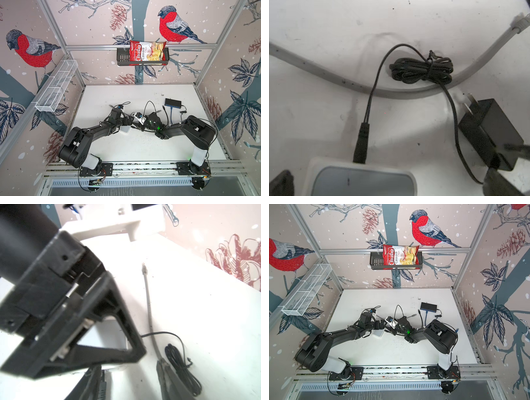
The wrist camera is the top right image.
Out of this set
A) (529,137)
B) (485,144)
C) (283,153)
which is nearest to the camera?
(283,153)

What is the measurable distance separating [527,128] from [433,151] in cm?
13.8

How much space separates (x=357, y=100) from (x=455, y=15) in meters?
0.146

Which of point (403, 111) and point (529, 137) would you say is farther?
point (529, 137)

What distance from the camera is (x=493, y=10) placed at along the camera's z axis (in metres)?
0.251

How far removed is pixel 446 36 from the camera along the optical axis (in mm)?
202

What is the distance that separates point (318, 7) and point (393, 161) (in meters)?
0.125

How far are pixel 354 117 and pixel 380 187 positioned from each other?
0.046m

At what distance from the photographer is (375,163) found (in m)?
0.149

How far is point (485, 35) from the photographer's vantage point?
23.5 centimetres

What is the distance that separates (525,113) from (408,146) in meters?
0.168

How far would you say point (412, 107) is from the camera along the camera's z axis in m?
0.169

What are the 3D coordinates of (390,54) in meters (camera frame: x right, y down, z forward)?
(-0.008, -0.035, 0.166)

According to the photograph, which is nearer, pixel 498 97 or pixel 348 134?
pixel 348 134

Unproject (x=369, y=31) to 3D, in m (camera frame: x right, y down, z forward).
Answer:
(-0.026, -0.053, 0.159)

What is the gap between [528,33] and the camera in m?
0.285

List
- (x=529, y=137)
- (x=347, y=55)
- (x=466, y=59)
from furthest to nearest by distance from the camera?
(x=529, y=137), (x=466, y=59), (x=347, y=55)

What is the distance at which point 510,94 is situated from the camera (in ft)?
0.788

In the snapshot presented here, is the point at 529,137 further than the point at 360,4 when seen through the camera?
Yes

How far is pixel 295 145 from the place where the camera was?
4.97 inches

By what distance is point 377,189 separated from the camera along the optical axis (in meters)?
0.131

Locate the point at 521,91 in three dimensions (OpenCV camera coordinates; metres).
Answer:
(0.149, -0.009, 0.252)

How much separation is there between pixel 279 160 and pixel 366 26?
4.31 inches
